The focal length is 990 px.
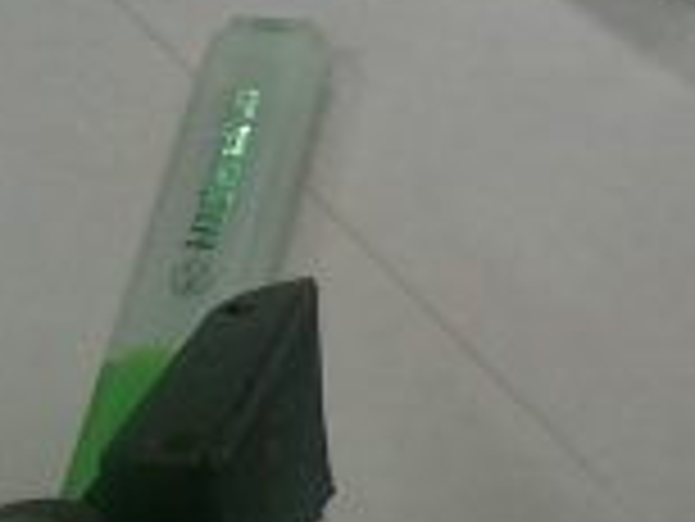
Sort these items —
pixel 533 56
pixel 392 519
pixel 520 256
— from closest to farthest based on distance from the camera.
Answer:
pixel 392 519
pixel 520 256
pixel 533 56

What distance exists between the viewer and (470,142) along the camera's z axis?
20.3 cm

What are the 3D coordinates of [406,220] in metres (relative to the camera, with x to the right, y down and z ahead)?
(0.012, -0.008, 0.196)

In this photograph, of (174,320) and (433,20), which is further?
(433,20)

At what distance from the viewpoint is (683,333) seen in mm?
174

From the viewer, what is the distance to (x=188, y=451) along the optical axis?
7.3 cm

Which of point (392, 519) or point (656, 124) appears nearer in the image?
point (392, 519)

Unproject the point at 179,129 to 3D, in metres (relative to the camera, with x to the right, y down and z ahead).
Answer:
(-0.032, -0.026, 0.203)

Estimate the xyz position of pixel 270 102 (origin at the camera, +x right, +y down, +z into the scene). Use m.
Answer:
(-0.014, -0.031, 0.200)

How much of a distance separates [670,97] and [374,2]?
71 millimetres

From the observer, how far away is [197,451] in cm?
7.3

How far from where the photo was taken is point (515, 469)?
16.7 cm

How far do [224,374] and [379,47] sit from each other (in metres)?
0.149

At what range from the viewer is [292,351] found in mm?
91

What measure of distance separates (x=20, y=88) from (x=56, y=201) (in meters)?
0.034

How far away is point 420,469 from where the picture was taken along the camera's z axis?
170mm

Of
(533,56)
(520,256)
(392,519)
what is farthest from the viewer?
(533,56)

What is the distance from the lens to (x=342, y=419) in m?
0.177

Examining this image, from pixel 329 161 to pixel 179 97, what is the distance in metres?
0.039

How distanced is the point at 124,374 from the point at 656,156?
109mm

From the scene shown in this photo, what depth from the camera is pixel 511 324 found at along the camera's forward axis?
18.1cm

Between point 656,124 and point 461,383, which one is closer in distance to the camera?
point 461,383
